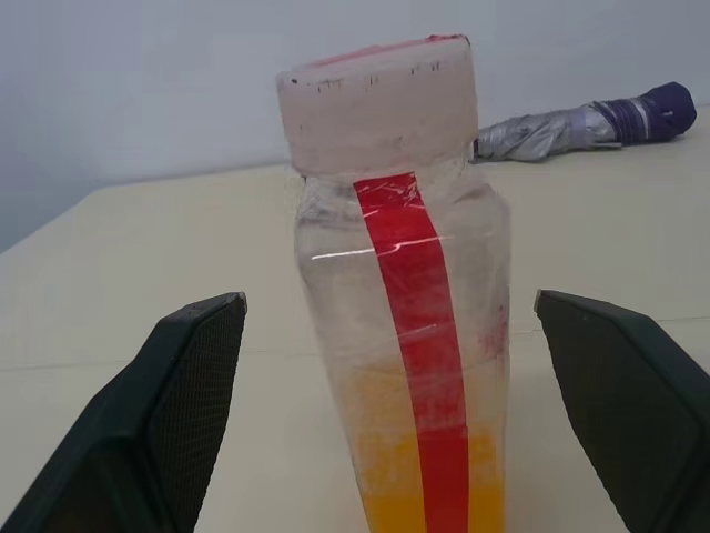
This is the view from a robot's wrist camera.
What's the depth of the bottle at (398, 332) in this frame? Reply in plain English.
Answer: Roughly 8.4 cm from the viewpoint.
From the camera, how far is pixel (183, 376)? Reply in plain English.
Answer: Roughly 6.7 cm from the viewpoint.
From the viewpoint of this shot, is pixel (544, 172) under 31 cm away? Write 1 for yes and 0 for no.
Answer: 0
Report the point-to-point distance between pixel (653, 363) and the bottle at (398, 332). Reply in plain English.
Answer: It comes to 4.1 cm.
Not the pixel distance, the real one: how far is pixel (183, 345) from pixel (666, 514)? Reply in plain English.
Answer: Best guess: 7.6 cm.
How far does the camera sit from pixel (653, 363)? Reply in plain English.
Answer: Maybe 6.5 cm.
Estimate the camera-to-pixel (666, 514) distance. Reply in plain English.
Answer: About 6.2 cm.
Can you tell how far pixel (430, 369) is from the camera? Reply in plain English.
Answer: The camera is 8.9 cm from pixel (430, 369).
